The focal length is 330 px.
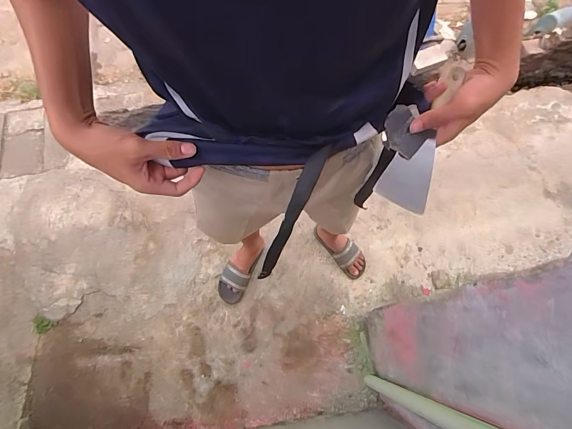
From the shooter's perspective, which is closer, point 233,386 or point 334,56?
point 334,56

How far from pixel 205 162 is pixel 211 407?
1188 millimetres

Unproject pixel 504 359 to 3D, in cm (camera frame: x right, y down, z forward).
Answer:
(34.7, 23.0, 52.4)

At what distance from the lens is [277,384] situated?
1300 millimetres

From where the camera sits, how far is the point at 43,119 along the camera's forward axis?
1.749 m

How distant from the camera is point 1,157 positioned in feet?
5.472

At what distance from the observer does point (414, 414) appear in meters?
0.926

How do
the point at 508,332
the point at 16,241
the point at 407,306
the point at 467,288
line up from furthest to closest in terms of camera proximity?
1. the point at 16,241
2. the point at 407,306
3. the point at 467,288
4. the point at 508,332

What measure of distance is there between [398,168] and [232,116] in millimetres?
220

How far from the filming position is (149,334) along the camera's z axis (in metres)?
1.366

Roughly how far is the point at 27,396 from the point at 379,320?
4.459ft

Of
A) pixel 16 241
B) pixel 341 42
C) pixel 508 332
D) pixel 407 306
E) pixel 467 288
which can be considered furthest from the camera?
pixel 16 241

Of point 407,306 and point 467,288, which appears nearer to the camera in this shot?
point 467,288

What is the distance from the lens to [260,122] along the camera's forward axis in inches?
14.42

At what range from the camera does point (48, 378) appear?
4.334ft

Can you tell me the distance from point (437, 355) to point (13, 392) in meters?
1.533

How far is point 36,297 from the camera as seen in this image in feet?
4.708

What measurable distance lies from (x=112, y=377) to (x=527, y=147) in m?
2.206

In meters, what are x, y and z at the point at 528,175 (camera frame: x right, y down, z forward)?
(1.228, -0.196, 1.662)

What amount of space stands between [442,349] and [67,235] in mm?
1539

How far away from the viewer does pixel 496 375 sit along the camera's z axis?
1.814 ft

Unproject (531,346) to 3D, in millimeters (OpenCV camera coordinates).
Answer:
(343, 184, 462)

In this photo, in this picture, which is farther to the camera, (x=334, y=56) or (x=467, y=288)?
(x=467, y=288)
